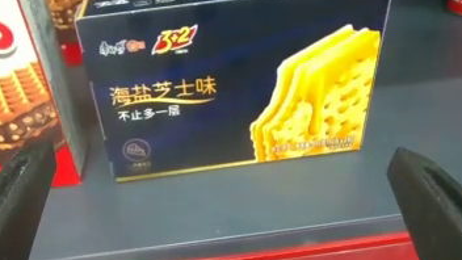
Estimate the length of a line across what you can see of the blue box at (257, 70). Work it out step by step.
True size ≈ 14.9 cm
Endpoints: (92, 93), (379, 54)
Size in the image = √((379 - 92)² + (93 - 54)²) = 290 px
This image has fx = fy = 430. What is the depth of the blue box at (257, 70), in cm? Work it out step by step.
Distance = focal length · true size / size in the image = 430 · 14.9 / 290 = 22.1 cm
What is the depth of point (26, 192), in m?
0.106
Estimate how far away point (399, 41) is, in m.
0.358
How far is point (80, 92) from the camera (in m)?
0.318
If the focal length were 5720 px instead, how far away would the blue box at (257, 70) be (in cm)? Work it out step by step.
Distance = focal length · true size / size in the image = 5720 · 14.9 / 290 = 293.9 cm
